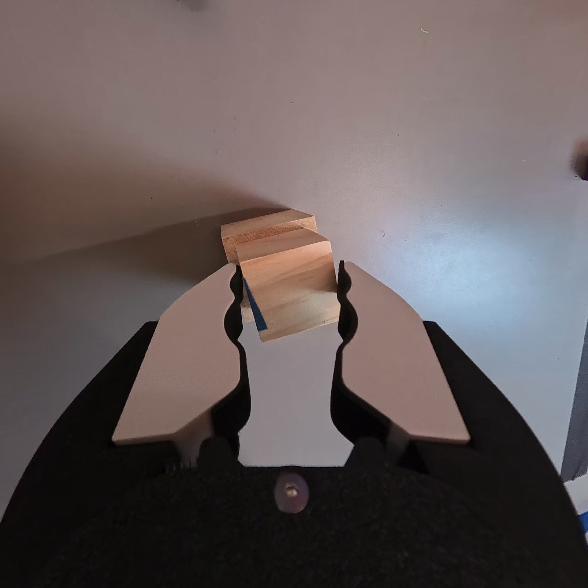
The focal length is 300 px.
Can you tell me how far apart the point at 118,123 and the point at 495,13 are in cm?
24.7

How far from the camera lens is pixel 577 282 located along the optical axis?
28.7 centimetres

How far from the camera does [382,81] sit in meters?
0.187

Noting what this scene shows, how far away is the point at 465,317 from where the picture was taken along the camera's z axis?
0.271m

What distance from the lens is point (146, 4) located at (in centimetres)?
14.8

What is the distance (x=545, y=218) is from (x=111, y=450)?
33.2 centimetres

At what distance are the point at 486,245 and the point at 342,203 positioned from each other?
0.447 ft

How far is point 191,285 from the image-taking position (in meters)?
0.206

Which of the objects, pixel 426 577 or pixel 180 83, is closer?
pixel 426 577

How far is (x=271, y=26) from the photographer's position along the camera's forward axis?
164 millimetres

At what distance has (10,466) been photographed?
0.222 metres

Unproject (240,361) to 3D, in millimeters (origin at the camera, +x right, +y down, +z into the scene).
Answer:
(-14, 18, 79)

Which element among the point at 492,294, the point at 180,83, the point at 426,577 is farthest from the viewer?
the point at 492,294

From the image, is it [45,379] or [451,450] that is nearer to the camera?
[451,450]

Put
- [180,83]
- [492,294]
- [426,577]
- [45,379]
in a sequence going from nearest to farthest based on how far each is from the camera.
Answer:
[426,577] → [180,83] → [45,379] → [492,294]

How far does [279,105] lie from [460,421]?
189mm

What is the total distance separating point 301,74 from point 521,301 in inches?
10.73

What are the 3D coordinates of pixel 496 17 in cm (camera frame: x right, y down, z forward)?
(13.2, -18.1, 18.8)

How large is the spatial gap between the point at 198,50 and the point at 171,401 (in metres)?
0.187

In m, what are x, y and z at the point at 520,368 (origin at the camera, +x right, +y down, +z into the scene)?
(0.235, 0.076, 0.312)

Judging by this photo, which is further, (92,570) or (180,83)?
(180,83)

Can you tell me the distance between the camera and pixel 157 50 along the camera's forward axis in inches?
6.15

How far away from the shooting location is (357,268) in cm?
12.1
